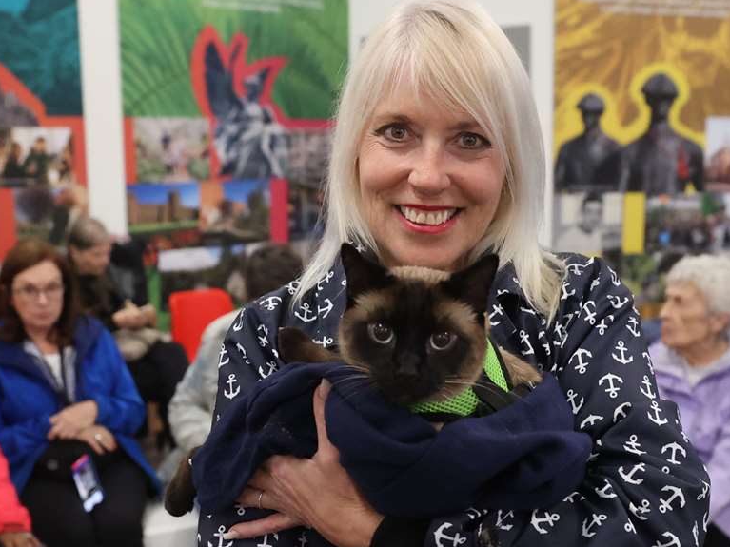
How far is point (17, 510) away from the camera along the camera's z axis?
3333 millimetres

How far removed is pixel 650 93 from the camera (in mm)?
7063

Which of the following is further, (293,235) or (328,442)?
(293,235)

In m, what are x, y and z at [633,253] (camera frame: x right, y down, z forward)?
(2.01, -0.15, 7.14)

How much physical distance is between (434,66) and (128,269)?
16.4ft

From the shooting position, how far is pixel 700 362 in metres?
3.45

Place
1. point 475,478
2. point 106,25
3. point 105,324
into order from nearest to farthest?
1. point 475,478
2. point 105,324
3. point 106,25

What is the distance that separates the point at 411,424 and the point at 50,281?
2.85m

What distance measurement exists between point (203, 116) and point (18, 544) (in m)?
3.73

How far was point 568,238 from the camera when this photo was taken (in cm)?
706

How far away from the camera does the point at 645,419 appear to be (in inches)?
46.8

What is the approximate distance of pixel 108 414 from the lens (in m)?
3.77

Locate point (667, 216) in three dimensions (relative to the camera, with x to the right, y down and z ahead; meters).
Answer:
(2.27, -0.43, 7.16)

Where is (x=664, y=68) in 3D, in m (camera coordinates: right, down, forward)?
(2.19, -1.49, 7.05)

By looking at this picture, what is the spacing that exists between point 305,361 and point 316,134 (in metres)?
5.87

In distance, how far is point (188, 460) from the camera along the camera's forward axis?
4.39ft

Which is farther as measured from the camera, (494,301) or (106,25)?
(106,25)

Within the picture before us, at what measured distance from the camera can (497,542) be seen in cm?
108

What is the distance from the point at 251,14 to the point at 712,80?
3.36m

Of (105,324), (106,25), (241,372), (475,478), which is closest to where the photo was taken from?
(475,478)

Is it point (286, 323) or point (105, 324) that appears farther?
point (105, 324)

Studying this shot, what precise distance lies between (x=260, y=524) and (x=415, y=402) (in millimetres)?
253

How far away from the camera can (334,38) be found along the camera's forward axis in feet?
23.1
